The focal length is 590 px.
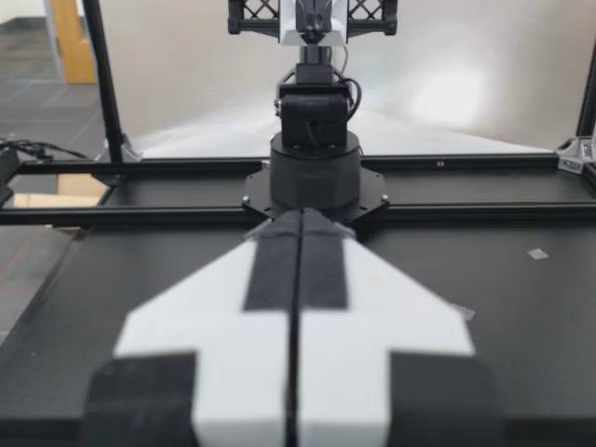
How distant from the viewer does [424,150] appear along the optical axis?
3.439 feet

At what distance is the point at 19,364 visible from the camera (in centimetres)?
57.7

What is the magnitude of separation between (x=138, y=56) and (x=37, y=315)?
0.515 meters

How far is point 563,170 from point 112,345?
0.781 m

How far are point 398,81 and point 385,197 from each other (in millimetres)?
275

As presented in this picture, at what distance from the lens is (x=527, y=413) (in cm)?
51.7

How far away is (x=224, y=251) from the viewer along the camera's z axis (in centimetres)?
76.2

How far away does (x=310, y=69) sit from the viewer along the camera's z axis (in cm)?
71.0

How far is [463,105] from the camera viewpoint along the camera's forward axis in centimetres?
104.0

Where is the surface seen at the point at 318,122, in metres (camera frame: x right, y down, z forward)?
(0.028, -0.136, 0.736)

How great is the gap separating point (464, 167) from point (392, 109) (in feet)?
0.537

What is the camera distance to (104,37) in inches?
35.21

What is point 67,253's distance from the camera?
76.9 centimetres

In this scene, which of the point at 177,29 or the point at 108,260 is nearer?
the point at 108,260

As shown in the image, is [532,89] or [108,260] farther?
[532,89]

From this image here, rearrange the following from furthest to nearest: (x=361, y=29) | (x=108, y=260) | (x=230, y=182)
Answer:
(x=230, y=182) → (x=108, y=260) → (x=361, y=29)

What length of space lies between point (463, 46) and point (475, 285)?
484 millimetres

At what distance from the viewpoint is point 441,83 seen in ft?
3.362

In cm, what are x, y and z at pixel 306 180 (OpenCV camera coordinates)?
(1.5, -6.7, 76.7)

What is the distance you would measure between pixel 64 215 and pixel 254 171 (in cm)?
30.7

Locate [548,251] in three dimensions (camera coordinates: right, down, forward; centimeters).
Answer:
(32.3, 2.5, 75.7)

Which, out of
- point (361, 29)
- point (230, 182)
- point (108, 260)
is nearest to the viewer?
point (361, 29)

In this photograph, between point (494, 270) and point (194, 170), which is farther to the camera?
point (194, 170)
